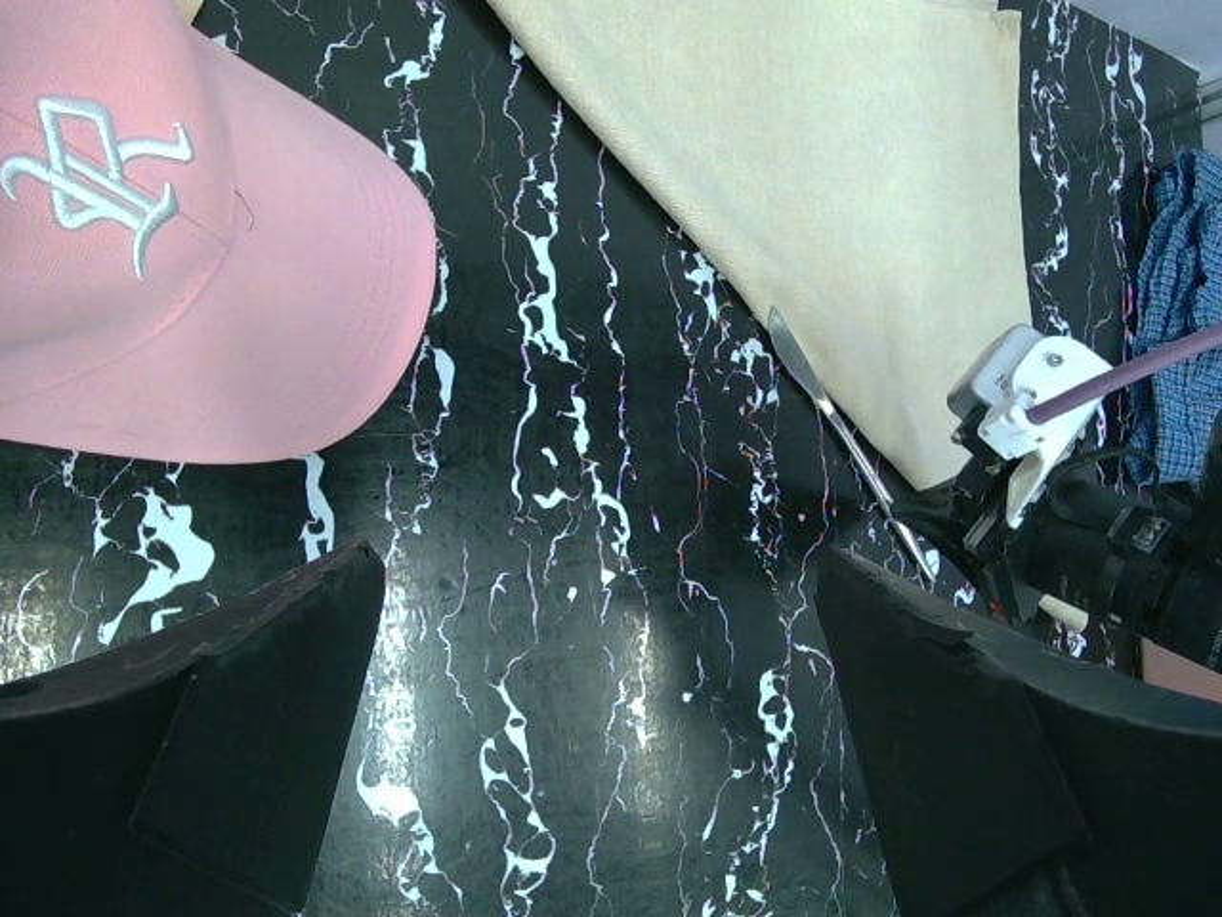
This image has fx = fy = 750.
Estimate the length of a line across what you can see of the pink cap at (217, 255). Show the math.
Actual span ≈ 15.1 cm
Endpoints: (217, 46), (217, 463)
Span in the image = 463 − 46 = 417 px
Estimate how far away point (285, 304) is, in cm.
26.6
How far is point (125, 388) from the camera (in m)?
0.252
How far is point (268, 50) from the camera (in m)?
0.310
